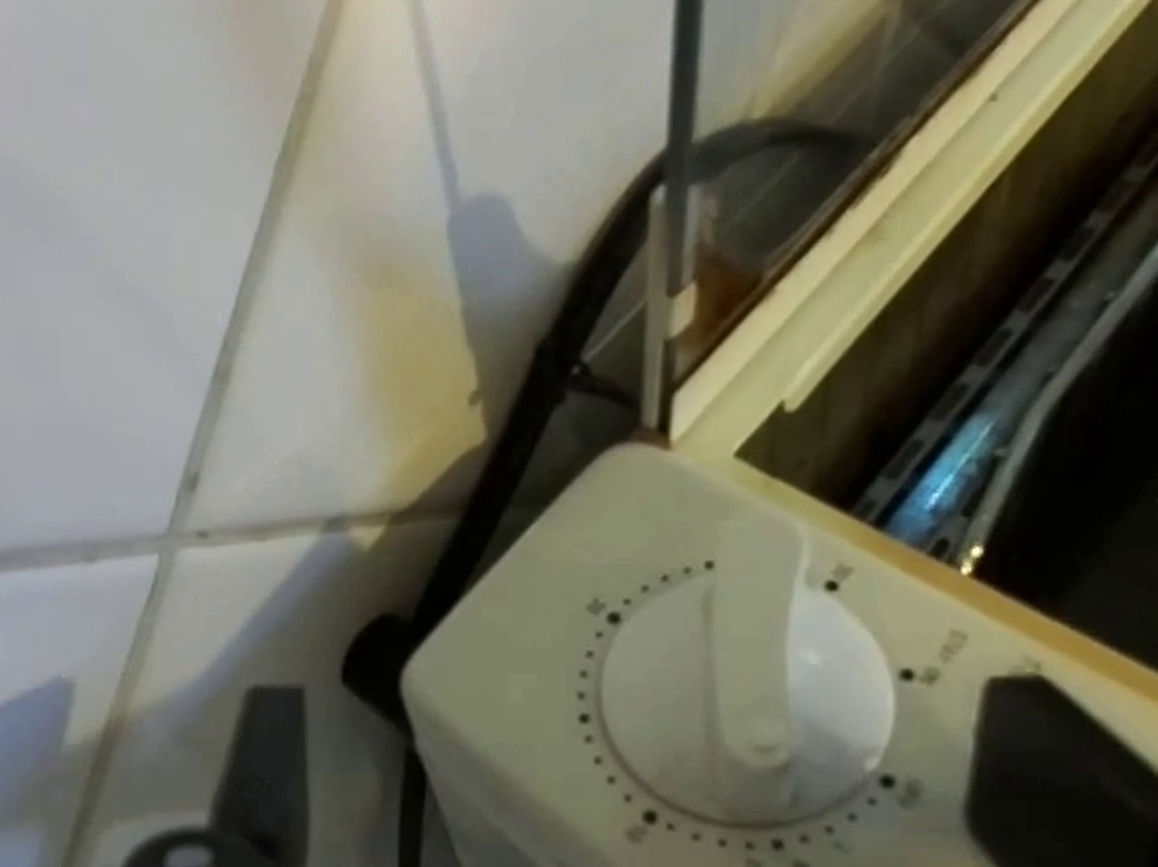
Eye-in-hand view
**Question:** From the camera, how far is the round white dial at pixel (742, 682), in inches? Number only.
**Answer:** 7

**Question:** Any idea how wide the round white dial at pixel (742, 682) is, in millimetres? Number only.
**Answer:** 38

